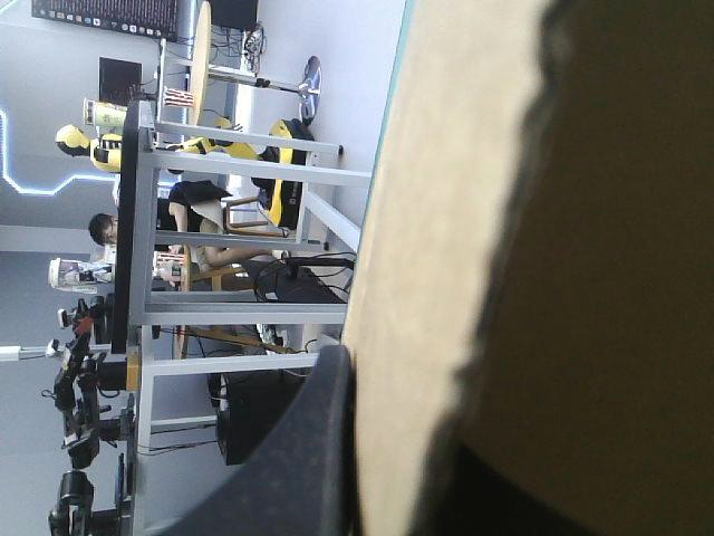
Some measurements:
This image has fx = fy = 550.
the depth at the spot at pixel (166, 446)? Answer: Relative to the camera, the spot at pixel (166, 446) sits at a depth of 2.87 m.
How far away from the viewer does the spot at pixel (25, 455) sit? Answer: The spot at pixel (25, 455) appears at a camera distance of 2.82 m.
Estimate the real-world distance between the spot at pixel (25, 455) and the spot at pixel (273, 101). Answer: The direct distance between the spot at pixel (25, 455) and the spot at pixel (273, 101) works out to 2.51 m.
